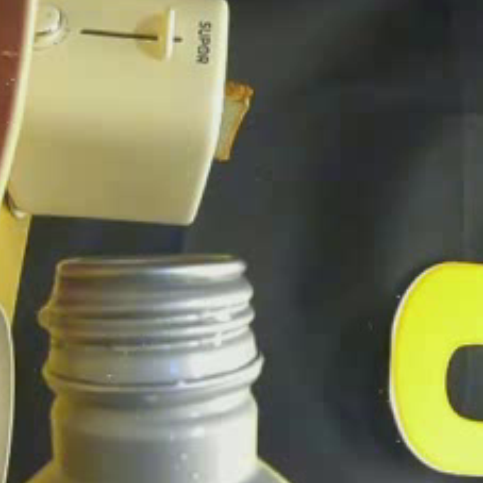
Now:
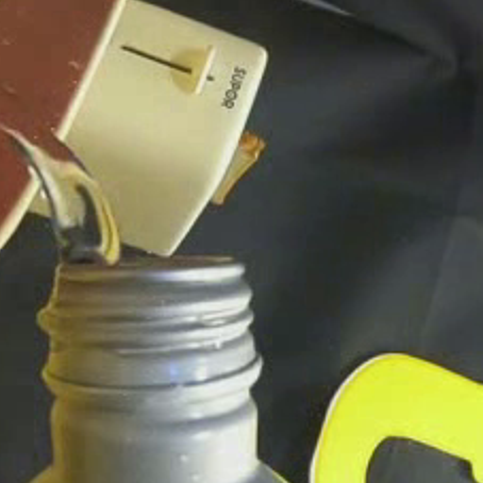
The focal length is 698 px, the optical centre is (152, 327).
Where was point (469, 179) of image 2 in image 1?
[464, 78]
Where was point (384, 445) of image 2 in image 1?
[456, 356]
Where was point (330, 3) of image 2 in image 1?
out of view
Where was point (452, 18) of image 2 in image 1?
out of view
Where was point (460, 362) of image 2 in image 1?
out of view
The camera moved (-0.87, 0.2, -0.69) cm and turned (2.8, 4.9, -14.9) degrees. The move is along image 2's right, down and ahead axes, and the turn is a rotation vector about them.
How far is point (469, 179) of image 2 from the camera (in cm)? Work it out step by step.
In image 1: (464, 78)
Lens distortion: too large to triangulate
Estimated depth ≈ 89.6 cm
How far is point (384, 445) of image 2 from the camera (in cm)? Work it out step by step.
In image 1: (456, 356)
Lens distortion: too large to triangulate
Estimated depth ≈ 76.8 cm
